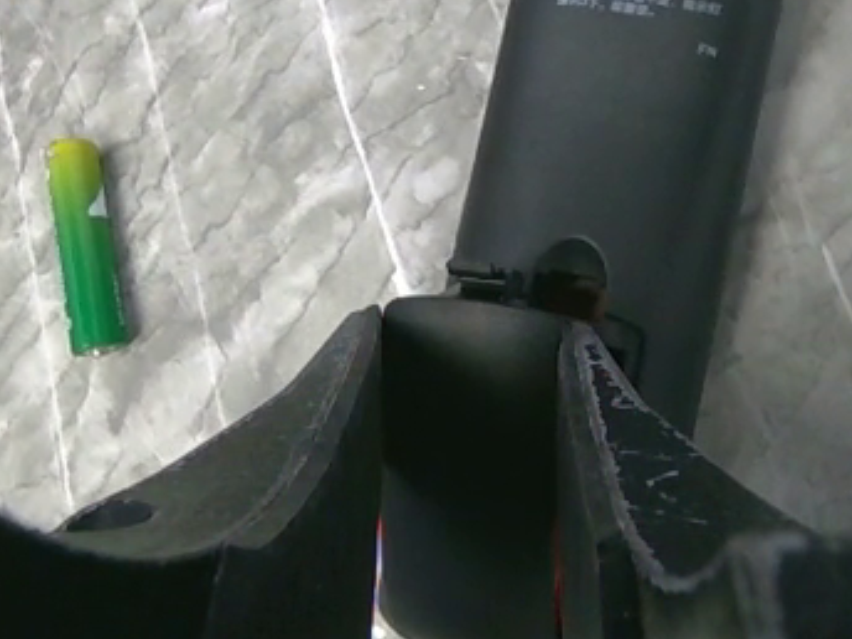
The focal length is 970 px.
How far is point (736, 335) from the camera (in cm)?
17.2
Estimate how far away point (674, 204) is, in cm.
15.8
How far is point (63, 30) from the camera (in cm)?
20.9
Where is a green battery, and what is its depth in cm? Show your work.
Location: (92, 295)
Opposite edges: (72, 140), (101, 351)
Size in pixels = sqrt((101 - 72)^2 + (351 - 140)^2) = 213 px
Physical size ≈ 4.3 cm
Depth = focal length * physical size / size in pixels = 970 * 4.3 / 213 = 19.6 cm
